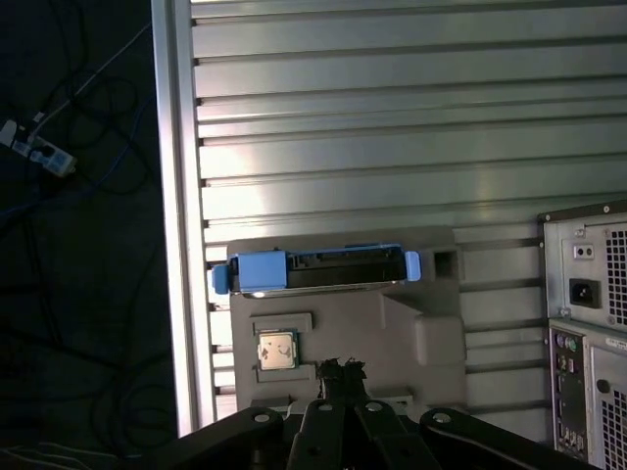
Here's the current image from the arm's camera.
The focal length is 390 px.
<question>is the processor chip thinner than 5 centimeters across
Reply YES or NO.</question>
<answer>YES</answer>
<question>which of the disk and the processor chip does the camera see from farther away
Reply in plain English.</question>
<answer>The more distant is the processor chip.</answer>
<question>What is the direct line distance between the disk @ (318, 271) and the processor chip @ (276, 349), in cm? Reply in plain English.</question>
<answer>Roughly 15.8 centimeters.</answer>
